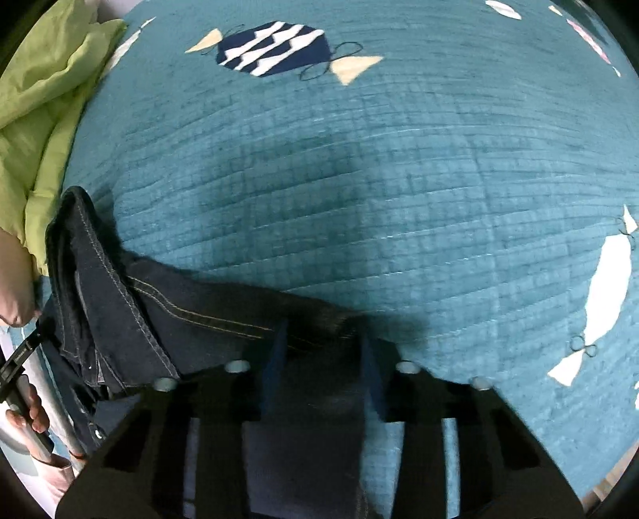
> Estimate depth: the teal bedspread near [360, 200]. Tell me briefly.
From the lens, the teal bedspread near [360, 200] is about 12.2 centimeters away.
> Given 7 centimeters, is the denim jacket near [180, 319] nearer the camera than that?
no
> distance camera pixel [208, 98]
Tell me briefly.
Looking through the camera, pixel [208, 98] is about 13.8 centimeters away.
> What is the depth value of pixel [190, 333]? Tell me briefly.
Pixel [190, 333] has a depth from the camera of 13.0 centimeters.
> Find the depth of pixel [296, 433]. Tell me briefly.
Pixel [296, 433] has a depth from the camera of 11.4 centimeters.
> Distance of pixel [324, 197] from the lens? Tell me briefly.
The estimated depth of pixel [324, 197] from the camera is 12.5 centimeters.
